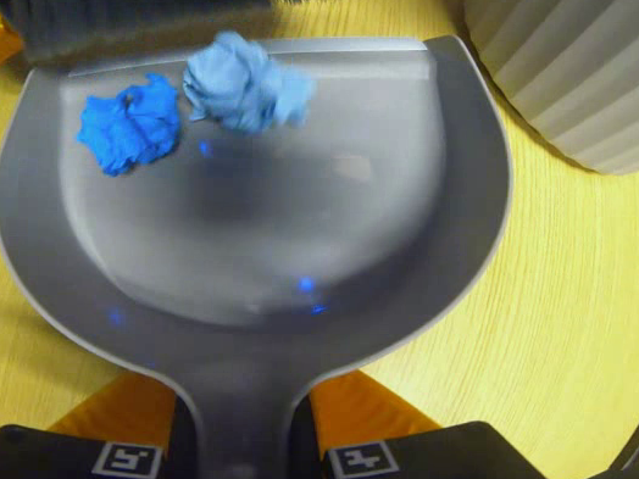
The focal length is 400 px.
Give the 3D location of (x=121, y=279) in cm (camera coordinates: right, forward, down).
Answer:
(-8.1, 14.8, 2.2)

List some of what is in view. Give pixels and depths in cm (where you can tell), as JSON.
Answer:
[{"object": "grey dustpan", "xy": [257, 254], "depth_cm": 15.8}, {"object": "white ribbed garbage bin", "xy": [623, 33]}, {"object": "yellow tabletop", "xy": [612, 302]}, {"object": "light blue paper wad", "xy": [244, 84]}, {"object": "dark blue paper wad", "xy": [131, 123], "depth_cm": 14.9}]

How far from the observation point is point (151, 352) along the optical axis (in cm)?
12.0

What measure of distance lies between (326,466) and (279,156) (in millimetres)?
133

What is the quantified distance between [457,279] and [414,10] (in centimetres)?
19.3

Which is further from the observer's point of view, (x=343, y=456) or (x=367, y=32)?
(x=367, y=32)

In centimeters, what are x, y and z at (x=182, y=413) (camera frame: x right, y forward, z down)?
(-3.5, 9.5, 5.7)

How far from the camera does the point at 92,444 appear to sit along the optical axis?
0.221 ft

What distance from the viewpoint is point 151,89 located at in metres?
0.148

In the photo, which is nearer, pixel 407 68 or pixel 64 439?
pixel 64 439

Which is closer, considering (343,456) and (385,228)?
(343,456)

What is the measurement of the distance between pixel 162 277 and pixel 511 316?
0.170 meters

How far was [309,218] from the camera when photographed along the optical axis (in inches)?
6.37

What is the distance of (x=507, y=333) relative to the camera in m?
0.182

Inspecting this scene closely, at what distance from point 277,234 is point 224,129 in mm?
57

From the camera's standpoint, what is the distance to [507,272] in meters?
0.185

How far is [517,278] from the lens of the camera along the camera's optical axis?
0.609 feet

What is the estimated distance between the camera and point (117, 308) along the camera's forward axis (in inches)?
5.35
